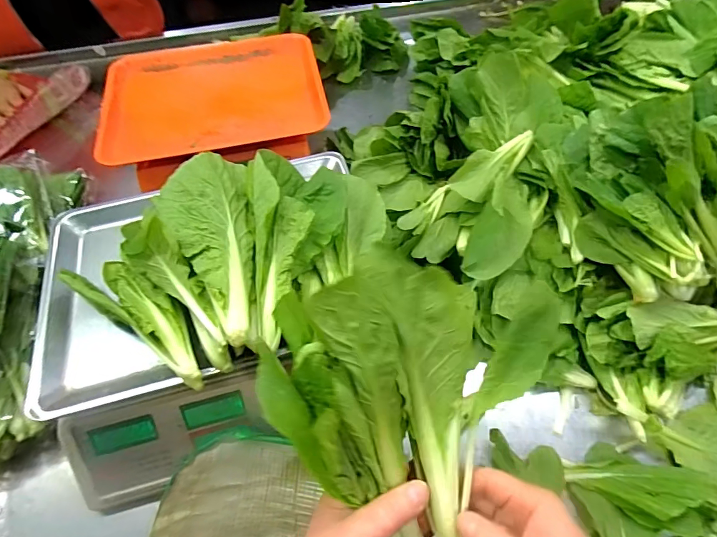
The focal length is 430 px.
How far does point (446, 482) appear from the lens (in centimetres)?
28.8

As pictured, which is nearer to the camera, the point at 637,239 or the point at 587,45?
the point at 637,239

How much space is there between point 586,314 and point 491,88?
0.302 meters

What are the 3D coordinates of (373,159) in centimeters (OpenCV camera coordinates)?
(2.0, -14.9, 58.7)

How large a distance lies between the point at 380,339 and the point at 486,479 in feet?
0.418

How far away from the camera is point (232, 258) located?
15.37 inches

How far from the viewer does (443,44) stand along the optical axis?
2.247 feet

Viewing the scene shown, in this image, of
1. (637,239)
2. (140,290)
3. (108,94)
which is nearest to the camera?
(140,290)

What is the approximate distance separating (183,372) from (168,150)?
0.320 m

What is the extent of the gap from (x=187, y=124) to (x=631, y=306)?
1.879ft

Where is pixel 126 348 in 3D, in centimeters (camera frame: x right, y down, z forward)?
(-23.9, 8.2, 44.1)

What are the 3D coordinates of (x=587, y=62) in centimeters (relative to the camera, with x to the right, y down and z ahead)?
(31.6, -28.5, 59.1)

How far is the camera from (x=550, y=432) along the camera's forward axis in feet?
1.497

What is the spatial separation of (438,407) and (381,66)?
0.678 metres

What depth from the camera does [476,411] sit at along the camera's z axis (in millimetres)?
306

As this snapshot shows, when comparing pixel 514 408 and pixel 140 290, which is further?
pixel 514 408

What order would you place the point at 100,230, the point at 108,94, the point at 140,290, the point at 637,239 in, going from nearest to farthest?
the point at 140,290 < the point at 637,239 < the point at 100,230 < the point at 108,94

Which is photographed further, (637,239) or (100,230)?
(100,230)

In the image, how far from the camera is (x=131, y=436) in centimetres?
41.6

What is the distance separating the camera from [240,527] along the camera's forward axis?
1.361ft

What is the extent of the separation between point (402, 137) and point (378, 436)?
0.422m

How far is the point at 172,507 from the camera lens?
1.365ft

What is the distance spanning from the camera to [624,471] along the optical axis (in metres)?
0.412
